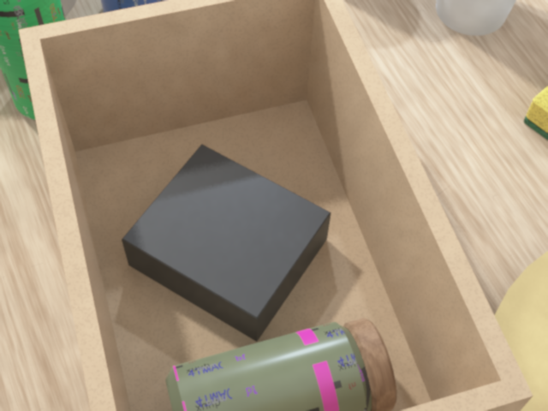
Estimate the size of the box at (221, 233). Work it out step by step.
Real size ~ 10.6 cm
Edge pixels: (157, 196), (298, 279)
Size in pixels = sqrt((298 - 157)**2 + (279 - 196)**2) = 164 px
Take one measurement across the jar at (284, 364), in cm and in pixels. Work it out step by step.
Real size ~ 11.9 cm
Edge pixels: (179, 364), (391, 364)
Size in pixels = 391 - 179 = 212 px
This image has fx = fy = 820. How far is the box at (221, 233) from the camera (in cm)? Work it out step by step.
Distance = focal length * real size / size in pixels = 820 * 10.6 / 164 = 53.0 cm
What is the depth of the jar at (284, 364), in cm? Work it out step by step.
Distance = focal length * real size / size in pixels = 820 * 11.9 / 212 = 46.0 cm
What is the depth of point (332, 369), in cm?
45.1
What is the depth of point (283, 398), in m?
0.444
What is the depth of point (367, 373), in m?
0.457
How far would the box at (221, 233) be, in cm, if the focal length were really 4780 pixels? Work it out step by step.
Distance = focal length * real size / size in pixels = 4780 * 10.6 / 164 = 309.0 cm
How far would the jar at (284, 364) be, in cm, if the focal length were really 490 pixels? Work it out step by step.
Distance = focal length * real size / size in pixels = 490 * 11.9 / 212 = 27.5 cm
